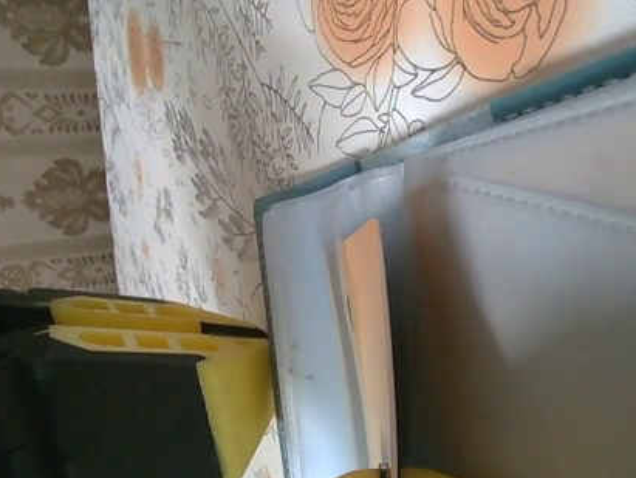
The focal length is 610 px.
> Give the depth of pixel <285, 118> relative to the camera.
15.5 cm
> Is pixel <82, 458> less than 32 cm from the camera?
Yes
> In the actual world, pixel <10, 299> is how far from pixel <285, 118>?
8.8 cm
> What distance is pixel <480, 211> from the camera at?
9.0 cm
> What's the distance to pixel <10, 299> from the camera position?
16.9 cm
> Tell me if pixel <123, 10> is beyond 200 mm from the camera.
Yes
